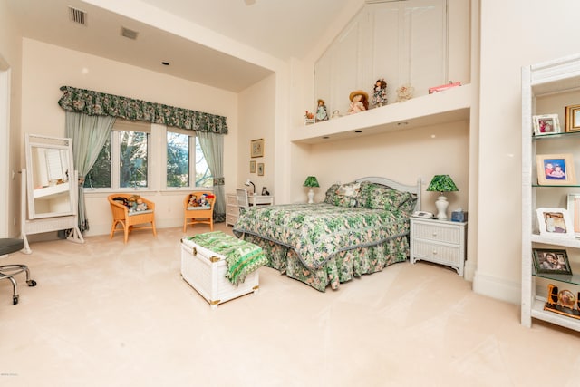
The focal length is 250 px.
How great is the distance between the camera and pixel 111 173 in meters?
4.71

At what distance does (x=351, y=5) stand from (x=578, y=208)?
4148 mm

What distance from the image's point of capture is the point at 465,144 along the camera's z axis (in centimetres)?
315

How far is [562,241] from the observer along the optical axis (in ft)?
5.63

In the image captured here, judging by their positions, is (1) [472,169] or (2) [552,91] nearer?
(2) [552,91]

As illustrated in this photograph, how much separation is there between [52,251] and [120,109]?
2549mm

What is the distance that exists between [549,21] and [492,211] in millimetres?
1582

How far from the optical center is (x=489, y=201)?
7.52ft

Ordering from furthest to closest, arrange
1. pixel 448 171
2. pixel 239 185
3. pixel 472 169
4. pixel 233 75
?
pixel 239 185 → pixel 233 75 → pixel 448 171 → pixel 472 169

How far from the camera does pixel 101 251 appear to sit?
354cm

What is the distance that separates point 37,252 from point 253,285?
10.9 ft

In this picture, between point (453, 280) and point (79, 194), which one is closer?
point (453, 280)

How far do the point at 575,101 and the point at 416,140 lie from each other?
171 centimetres

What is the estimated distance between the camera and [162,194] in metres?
5.23

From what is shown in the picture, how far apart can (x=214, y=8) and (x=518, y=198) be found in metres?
4.41

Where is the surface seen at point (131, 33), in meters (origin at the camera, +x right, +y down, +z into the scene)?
(-2.33, -2.37, 3.74)

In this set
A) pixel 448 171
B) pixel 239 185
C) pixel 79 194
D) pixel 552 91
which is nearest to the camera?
pixel 552 91

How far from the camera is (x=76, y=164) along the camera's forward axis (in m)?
4.26

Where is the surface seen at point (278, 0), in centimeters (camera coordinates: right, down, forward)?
(-17, -292, 383)

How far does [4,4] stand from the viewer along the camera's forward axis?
3.12 metres

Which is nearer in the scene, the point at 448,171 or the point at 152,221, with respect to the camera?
the point at 448,171

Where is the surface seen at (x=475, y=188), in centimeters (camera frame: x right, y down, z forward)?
(187, -5, 256)

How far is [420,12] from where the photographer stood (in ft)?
11.2
